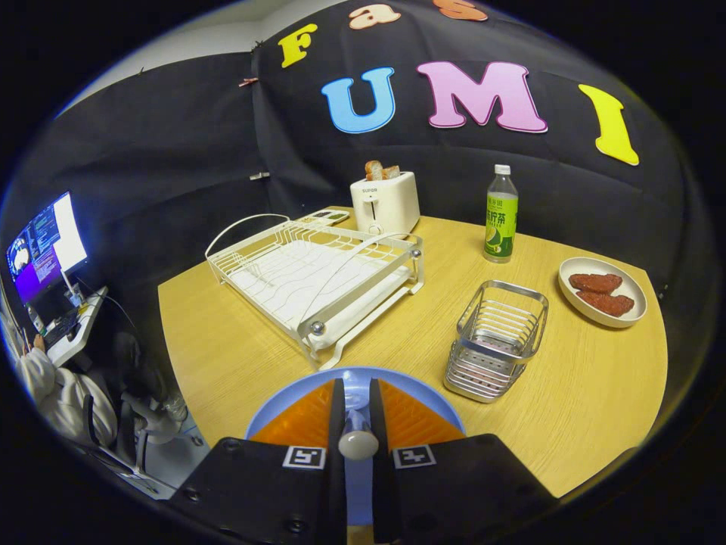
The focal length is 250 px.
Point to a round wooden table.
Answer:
[587, 393]

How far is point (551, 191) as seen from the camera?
0.477 m

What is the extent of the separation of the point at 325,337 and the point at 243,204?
958 millimetres

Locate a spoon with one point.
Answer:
(358, 443)

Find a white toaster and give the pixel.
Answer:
[385, 203]

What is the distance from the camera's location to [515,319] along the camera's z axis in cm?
27.9

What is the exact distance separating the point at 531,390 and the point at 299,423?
23.6cm

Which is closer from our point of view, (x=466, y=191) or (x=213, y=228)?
(x=466, y=191)

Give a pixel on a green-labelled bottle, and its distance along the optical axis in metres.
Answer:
[501, 216], 0.371 metres

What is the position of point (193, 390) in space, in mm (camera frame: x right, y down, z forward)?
(-227, 179, 237)

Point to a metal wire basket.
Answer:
(497, 341)

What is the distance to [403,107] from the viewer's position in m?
0.581

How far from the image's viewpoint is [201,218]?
86.4 centimetres

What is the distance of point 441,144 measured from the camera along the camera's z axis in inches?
23.44

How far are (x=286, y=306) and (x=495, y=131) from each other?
0.692 meters

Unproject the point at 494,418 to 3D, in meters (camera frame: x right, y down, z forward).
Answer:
(0.127, 0.157, 0.171)

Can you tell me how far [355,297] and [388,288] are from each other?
0.094m

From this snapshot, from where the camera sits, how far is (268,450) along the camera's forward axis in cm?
5.9

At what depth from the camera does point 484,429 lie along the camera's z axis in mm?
163

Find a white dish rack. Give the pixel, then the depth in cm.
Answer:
(315, 276), 45.8 cm

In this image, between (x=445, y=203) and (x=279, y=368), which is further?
(x=445, y=203)

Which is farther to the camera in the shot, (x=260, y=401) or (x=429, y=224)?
(x=429, y=224)

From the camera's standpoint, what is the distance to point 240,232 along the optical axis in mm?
1023
